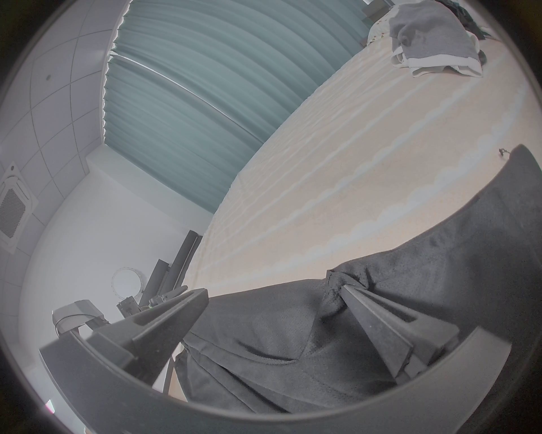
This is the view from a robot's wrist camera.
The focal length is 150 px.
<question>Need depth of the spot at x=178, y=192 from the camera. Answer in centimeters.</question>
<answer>216.1 cm</answer>
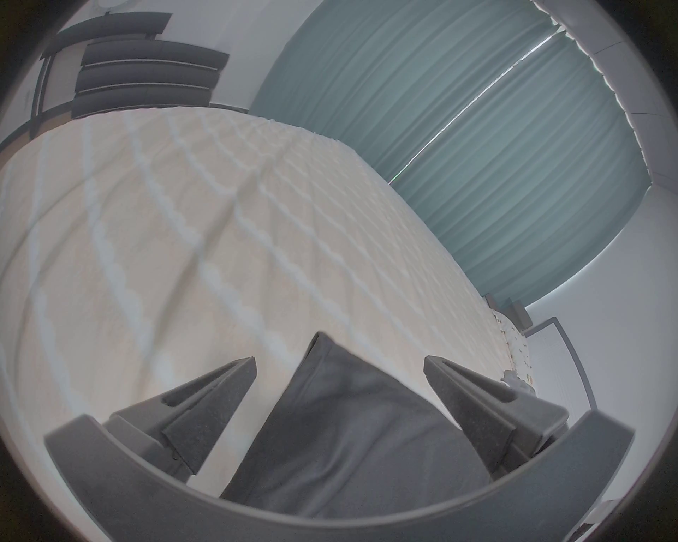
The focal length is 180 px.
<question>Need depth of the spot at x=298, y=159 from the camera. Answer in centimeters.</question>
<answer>41.2 cm</answer>
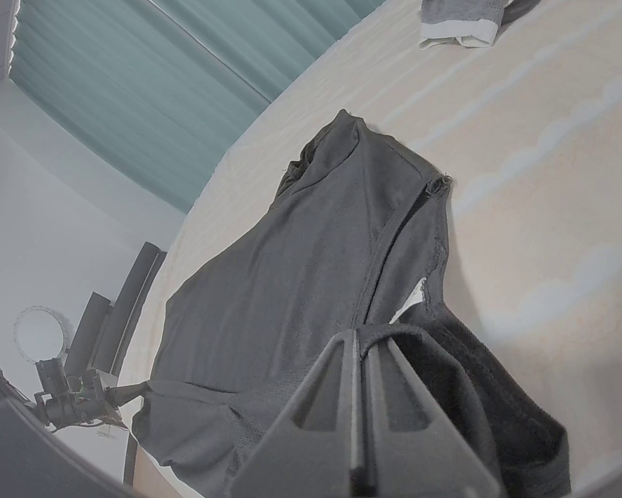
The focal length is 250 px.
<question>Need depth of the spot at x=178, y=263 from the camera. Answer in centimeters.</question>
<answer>80.1 cm</answer>
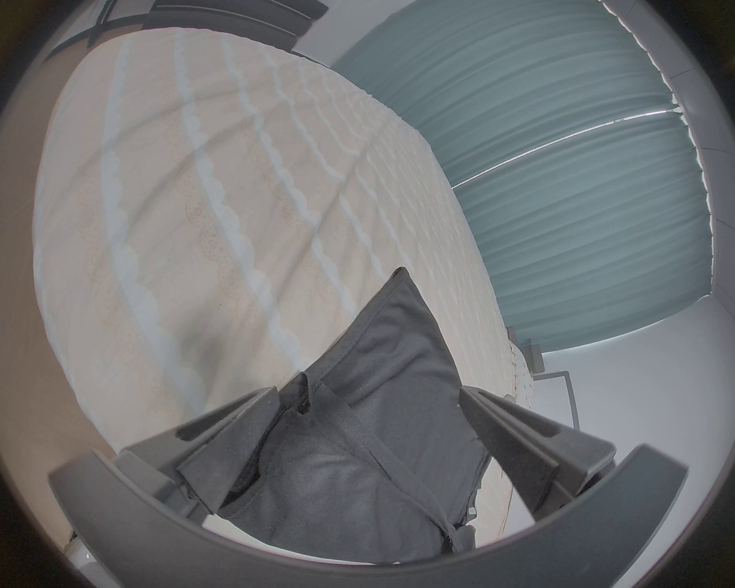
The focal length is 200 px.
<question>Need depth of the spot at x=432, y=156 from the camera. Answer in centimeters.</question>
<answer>91.0 cm</answer>
